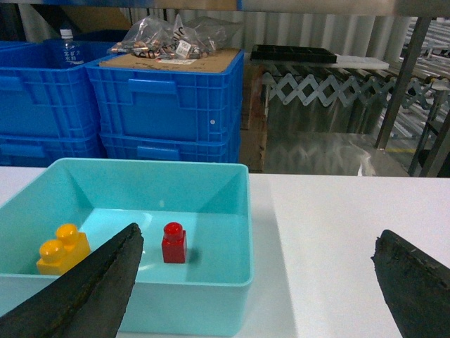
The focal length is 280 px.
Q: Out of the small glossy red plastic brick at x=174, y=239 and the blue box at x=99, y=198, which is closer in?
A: The small glossy red plastic brick
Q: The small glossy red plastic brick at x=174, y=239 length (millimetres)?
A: 60 millimetres
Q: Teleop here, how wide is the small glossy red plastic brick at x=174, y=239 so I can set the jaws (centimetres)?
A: 3.2 centimetres
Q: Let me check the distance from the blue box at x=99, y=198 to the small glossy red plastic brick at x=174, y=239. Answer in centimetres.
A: 19.4 centimetres
